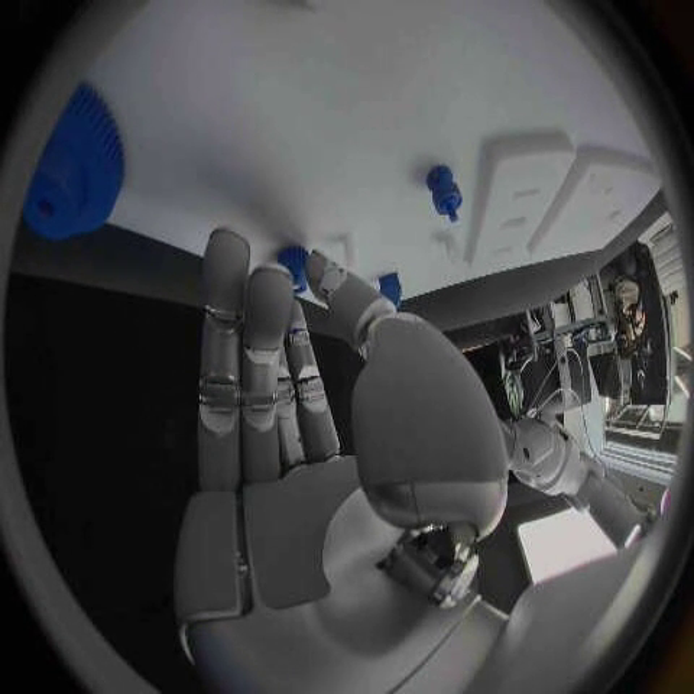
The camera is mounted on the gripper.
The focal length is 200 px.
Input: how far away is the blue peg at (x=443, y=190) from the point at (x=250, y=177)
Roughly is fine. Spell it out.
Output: Eighty-four millimetres
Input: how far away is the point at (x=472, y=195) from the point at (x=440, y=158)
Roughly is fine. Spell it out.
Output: Thirty-six millimetres
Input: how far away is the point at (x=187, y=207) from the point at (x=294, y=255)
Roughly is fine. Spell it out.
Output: Sixty-six millimetres
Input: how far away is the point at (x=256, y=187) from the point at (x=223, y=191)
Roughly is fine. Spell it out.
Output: Sixteen millimetres
